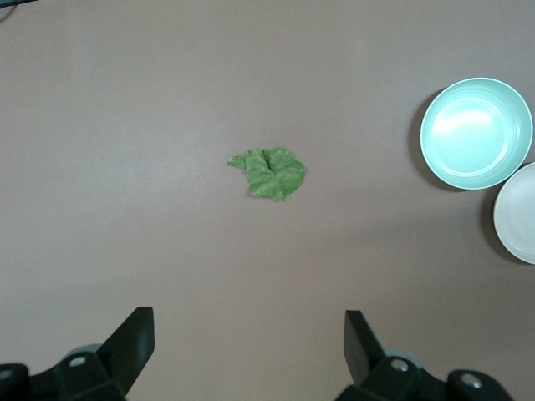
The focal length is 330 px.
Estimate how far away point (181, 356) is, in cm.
67.1
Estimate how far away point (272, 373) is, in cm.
66.8
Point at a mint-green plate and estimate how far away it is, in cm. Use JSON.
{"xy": [476, 133], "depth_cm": 59.6}
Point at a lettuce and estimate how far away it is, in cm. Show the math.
Location: (269, 173)
Edge pixels: (254, 149), (289, 195)
Apparent span = sqrt((289 - 254)^2 + (195 - 149)^2) = 58 px
Physical span: about 11.1 cm
Distance = focal length * physical span / apparent span = 330 * 11.1 / 58 = 63.2 cm
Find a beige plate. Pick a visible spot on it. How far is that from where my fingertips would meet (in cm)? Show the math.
Where the fingertips would meet: pixel (249, 326), depth: about 16.4 cm
Beige plate: pixel (518, 213), depth: about 60.5 cm
Forward = object depth - fingertip depth = 60.5 - 16.4 = 44.1 cm
Right of the fingertips: about 47.9 cm
Down from the fingertips: about -4.5 cm
Distance = sqrt(forward^2 + right^2 + down^2) = sqrt(44.1^2 + 47.9^2 + (-4.5)^2) = 65.3 cm
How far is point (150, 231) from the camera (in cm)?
64.4
